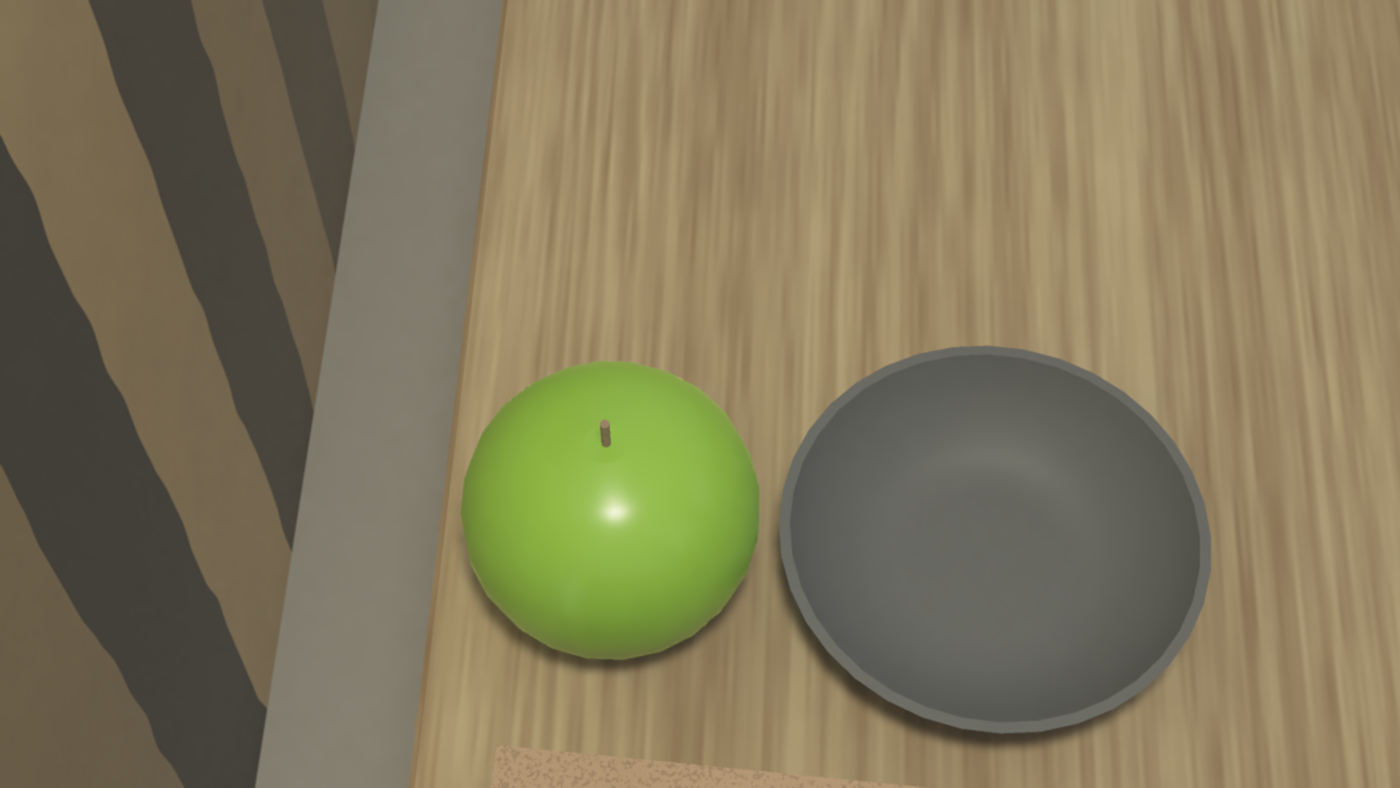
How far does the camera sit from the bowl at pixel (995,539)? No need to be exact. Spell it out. sixty-two centimetres
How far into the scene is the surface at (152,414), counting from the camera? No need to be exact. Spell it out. one hundred five centimetres
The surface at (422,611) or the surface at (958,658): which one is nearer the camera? the surface at (958,658)
